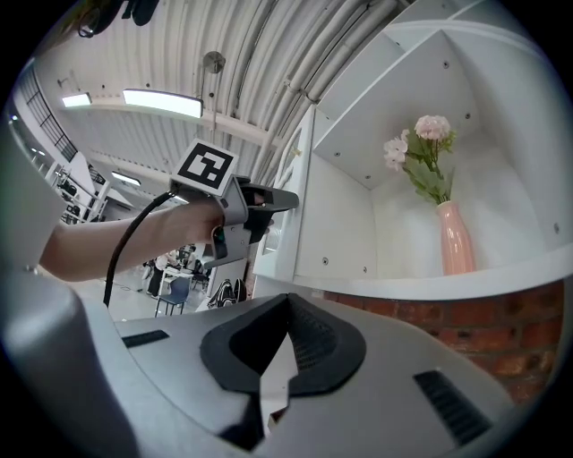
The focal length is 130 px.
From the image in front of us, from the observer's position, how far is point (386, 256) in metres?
0.301

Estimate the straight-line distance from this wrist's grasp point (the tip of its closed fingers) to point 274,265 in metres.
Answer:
0.156

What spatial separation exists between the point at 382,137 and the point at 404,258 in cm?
28.6

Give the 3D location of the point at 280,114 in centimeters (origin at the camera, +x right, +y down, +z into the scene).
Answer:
(-6.4, -98.3, 98.0)

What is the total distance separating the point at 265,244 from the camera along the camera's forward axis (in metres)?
0.444

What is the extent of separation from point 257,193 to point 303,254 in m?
0.128

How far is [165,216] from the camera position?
0.464 feet

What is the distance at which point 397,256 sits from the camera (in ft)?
0.897

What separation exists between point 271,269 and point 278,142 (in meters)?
1.711

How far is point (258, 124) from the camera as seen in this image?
145.7 cm

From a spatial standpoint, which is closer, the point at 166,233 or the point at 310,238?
the point at 166,233

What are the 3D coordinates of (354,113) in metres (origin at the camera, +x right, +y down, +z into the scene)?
(0.137, -0.233, 0.210)

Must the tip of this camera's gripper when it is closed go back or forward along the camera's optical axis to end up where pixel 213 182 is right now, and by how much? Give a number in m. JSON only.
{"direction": "forward", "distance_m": 0.033}

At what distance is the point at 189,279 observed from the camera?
2.226 metres

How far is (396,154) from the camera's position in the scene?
0.195 metres

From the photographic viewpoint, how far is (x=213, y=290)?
79.83 inches

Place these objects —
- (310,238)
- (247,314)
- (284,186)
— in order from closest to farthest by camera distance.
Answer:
1. (247,314)
2. (310,238)
3. (284,186)

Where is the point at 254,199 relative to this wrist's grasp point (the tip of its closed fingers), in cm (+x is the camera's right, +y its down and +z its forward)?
(-4.1, -9.4, 8.4)

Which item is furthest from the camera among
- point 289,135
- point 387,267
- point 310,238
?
point 289,135

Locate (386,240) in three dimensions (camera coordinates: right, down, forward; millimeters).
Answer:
(263, 35, 314)

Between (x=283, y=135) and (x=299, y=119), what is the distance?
62.7 centimetres

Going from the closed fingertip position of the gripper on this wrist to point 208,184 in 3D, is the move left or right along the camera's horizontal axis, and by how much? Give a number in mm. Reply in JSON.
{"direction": "left", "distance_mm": 83}

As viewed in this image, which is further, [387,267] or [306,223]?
[387,267]

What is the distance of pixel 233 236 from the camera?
169 millimetres

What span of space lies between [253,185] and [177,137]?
8.828 feet

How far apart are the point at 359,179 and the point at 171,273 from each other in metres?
3.693
